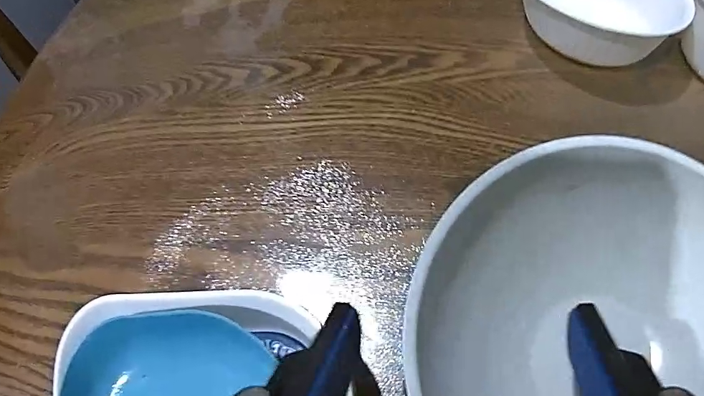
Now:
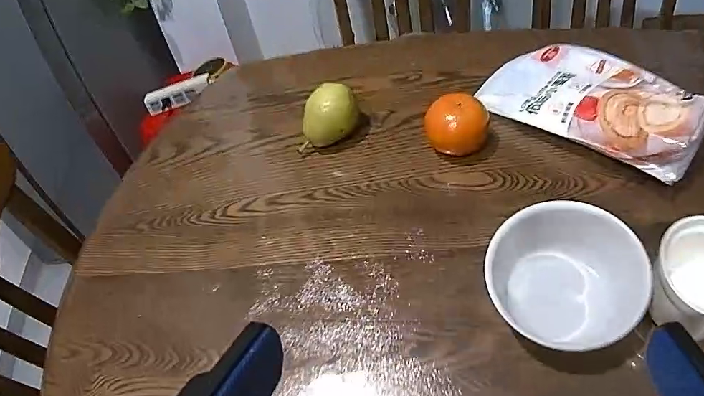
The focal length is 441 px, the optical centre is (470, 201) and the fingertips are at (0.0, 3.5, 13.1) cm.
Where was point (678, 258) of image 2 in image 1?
out of view
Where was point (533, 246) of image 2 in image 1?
out of view
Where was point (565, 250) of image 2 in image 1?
out of view
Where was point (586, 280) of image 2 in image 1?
out of view
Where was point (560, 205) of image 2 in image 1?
out of view
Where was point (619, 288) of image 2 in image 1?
[656, 1]
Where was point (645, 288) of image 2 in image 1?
[686, 3]
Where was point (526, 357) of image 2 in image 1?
[550, 77]
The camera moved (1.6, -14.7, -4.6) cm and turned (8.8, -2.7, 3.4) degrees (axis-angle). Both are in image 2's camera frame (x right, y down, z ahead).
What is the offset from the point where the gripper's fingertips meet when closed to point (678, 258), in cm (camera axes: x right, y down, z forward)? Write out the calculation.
In image 1: out of view, so can't triangulate
Depth ≈ 30.0 cm
Right of the camera ≈ 15.5 cm
Down from the camera ≈ 4.2 cm
From the fingertips = (right, down, depth) - fingertips = (15.5, 4.2, 30.0) - (0.0, 3.5, 13.1) = (15.5, 0.7, 16.9) cm
Between the fingers? no
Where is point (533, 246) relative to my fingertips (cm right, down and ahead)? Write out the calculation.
In image 1: out of view, so can't triangulate
Depth ≈ 33.1 cm
Right of the camera = (x - centre x) * depth / focal length = (533 - 470) * 33.1 / 441 = 4.7 cm
Down from the camera = (y - centre y) * depth / focal length = (246 - 201) * 33.1 / 441 = 3.4 cm
From the fingertips = (right, down, depth) - fingertips = (4.7, 3.4, 33.1) - (0.0, 3.5, 13.1) = (4.7, -0.1, 20.0) cm
Between the fingers? no
